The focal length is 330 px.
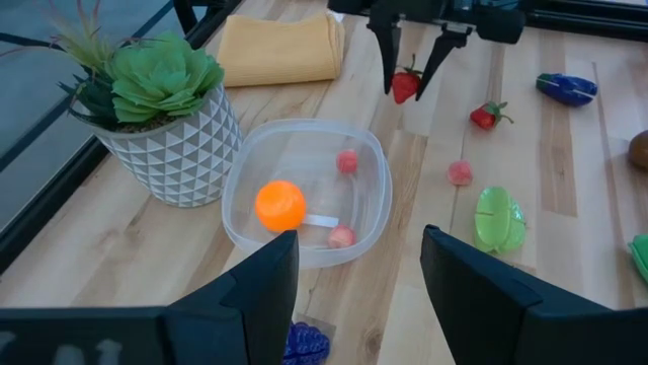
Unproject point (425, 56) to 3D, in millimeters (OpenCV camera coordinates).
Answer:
(159, -208, 526)

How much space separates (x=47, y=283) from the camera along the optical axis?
0.345 m

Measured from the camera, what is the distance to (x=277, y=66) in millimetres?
486

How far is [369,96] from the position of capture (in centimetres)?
48.1

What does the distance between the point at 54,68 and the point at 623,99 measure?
279.5cm

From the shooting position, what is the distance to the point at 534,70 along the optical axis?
49.9cm

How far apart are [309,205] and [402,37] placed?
14.08 inches

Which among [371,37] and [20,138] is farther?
[20,138]

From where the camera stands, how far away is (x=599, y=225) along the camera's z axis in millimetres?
357

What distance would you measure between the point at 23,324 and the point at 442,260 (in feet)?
0.271

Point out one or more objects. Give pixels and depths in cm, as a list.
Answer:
- orange ball (280, 204): 33.0 cm

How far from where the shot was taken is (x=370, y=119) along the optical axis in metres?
0.456

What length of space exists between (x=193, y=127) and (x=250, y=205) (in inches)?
4.65

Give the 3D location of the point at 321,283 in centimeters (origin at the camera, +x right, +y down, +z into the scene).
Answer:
(-0.6, 10.0, 33.5)

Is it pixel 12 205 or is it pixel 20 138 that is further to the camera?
pixel 20 138

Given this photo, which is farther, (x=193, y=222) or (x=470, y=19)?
(x=193, y=222)

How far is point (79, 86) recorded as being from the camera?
28.0cm

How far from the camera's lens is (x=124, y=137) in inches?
11.21
